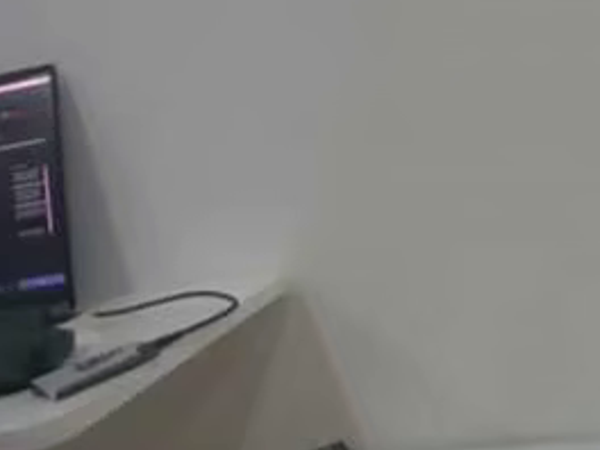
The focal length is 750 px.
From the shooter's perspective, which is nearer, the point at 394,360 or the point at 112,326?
the point at 112,326

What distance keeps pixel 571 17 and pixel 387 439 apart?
460 mm

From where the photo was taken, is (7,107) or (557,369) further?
(7,107)

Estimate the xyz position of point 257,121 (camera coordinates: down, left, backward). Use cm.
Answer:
(-10.3, 3.8, -79.3)

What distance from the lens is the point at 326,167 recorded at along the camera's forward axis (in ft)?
2.521

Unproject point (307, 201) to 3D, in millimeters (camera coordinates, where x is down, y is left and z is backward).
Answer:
(-23, -11, -782)

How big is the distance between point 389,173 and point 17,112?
41.0cm

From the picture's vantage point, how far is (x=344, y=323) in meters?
0.783

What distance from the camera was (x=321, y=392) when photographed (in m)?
0.804

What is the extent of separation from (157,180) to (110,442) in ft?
1.034

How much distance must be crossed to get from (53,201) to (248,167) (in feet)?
0.690

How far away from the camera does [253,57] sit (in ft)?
2.581

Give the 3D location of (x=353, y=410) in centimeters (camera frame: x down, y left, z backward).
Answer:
(19.6, -5.7, -79.1)

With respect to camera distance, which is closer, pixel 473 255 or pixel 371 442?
pixel 473 255

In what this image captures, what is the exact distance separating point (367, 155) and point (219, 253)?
0.197 meters

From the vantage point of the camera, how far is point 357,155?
0.753 meters

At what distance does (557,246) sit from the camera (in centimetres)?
68.0

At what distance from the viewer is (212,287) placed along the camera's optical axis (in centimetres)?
81.2

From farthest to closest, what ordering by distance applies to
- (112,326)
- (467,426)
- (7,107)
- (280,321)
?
(7,107)
(280,321)
(467,426)
(112,326)

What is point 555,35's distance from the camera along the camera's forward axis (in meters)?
0.659

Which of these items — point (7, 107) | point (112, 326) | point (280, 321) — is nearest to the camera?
point (112, 326)

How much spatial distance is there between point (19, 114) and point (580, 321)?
24.61 inches

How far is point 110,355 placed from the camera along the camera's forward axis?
578mm
